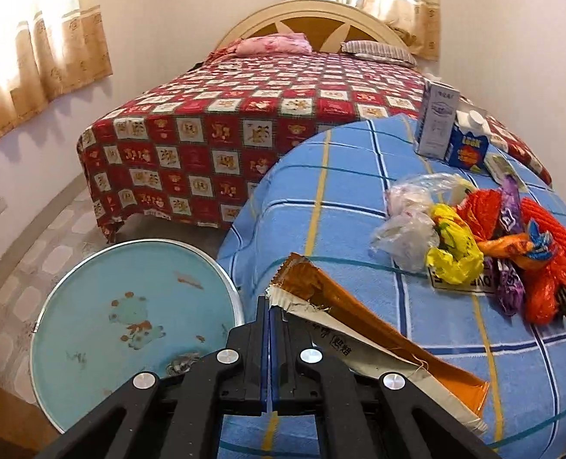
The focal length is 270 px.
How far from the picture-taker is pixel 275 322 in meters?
0.099

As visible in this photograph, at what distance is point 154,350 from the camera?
0.330 meters

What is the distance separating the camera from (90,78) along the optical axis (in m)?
1.274

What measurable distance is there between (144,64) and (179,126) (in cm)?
199.6

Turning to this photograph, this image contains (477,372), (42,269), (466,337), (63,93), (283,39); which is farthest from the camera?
(283,39)

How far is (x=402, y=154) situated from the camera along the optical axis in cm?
38.5

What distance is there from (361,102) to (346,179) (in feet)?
1.454

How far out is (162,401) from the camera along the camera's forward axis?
0.058 metres

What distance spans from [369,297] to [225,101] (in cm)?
66.3

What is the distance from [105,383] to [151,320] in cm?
11.4

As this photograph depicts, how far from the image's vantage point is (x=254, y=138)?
2.208ft

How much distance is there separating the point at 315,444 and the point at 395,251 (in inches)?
6.07

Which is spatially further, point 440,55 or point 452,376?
point 440,55

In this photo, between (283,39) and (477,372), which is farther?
(283,39)

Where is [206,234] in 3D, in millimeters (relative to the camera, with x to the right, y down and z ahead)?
(-326, 18, 1105)

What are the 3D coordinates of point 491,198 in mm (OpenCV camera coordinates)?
(216, -34, 212)

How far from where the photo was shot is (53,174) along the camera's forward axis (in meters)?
1.216

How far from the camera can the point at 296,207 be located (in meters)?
0.268

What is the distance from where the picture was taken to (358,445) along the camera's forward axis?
0.041 metres

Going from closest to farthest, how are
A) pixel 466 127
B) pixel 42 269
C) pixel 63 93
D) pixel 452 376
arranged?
pixel 452 376 → pixel 466 127 → pixel 42 269 → pixel 63 93

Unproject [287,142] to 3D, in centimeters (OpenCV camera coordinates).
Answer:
(1.2, -22.7, 66.7)

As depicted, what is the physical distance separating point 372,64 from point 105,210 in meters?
1.840

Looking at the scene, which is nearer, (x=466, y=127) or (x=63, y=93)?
(x=466, y=127)
